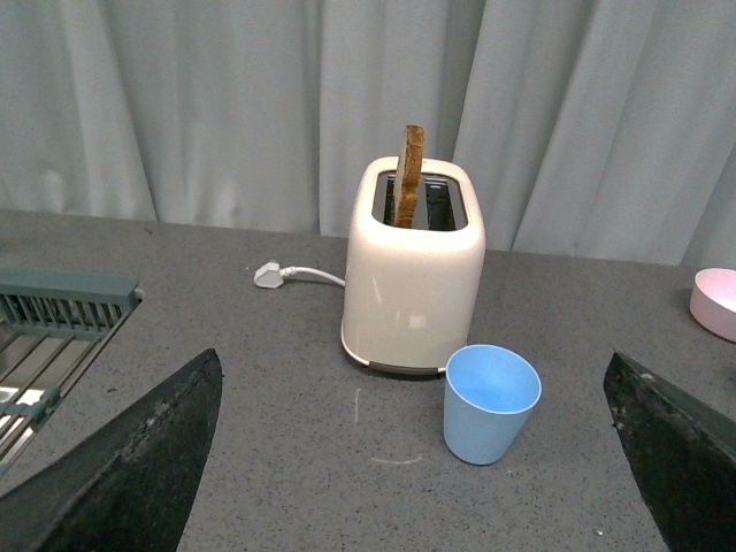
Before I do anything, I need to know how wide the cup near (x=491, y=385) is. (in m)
About 0.073 m
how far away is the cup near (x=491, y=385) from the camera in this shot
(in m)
About 0.427 m
